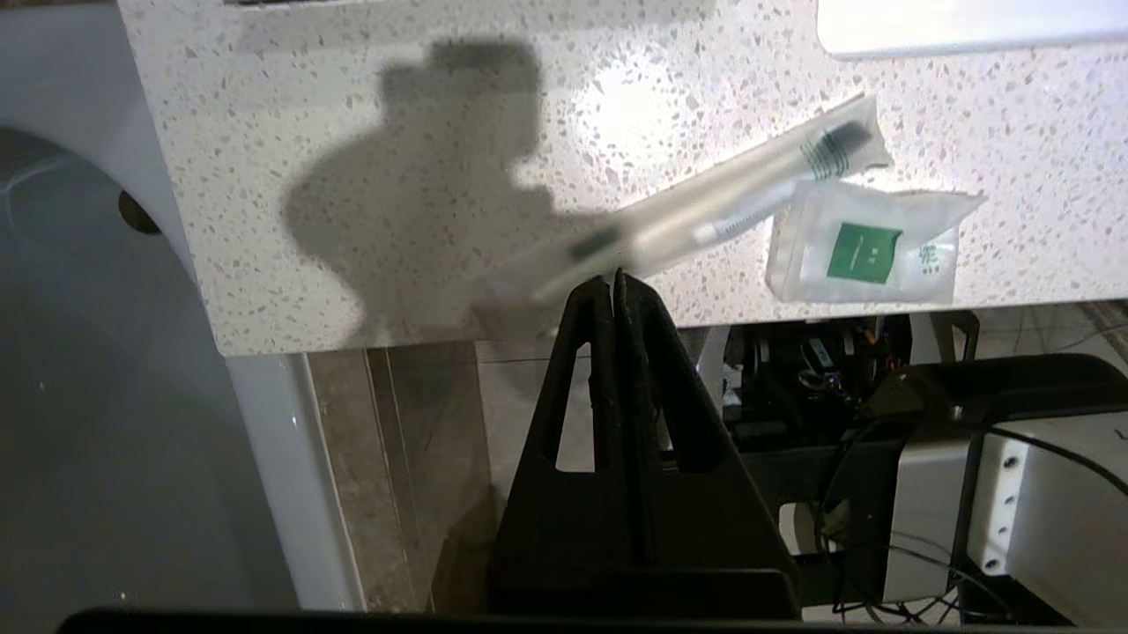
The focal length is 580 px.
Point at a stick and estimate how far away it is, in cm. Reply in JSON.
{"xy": [730, 197], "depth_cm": 28.3}
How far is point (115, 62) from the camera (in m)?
0.457
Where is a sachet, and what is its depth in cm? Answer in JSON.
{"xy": [867, 251], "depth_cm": 27.3}
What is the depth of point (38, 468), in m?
0.973
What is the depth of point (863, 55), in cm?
26.7
